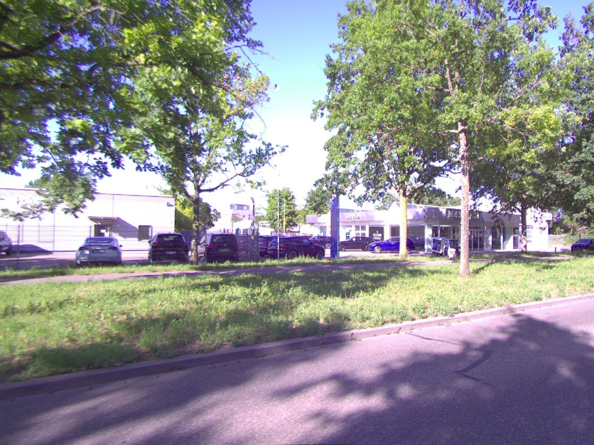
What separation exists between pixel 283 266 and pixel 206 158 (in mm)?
9330

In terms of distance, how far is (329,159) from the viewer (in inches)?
817

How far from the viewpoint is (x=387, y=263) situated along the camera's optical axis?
14055mm

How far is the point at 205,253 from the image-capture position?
762 inches

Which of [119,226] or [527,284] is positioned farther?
[119,226]

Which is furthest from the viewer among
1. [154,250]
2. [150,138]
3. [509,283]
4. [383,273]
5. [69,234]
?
[69,234]

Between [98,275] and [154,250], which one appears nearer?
[98,275]

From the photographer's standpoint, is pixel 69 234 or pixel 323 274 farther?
pixel 69 234

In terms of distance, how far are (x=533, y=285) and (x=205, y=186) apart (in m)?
13.2

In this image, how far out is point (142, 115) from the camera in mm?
4667

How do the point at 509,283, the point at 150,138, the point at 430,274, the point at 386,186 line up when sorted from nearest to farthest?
the point at 150,138 → the point at 509,283 → the point at 430,274 → the point at 386,186

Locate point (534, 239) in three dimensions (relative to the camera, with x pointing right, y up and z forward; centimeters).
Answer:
(3479, -244, 5125)

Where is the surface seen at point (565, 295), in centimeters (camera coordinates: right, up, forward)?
(638, -168, 825)

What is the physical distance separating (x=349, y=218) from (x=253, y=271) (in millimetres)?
37737

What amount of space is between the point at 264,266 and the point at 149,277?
4444mm

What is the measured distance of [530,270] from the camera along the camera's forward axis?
12024 mm

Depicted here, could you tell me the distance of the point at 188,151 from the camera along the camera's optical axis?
491 cm

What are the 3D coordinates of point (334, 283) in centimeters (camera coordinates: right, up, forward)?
(99, -155, 958)

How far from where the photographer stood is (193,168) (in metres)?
4.90

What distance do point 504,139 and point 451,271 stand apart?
430 centimetres

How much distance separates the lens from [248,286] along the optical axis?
9.05 metres

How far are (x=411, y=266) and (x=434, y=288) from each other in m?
4.96

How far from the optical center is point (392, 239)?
3727 centimetres
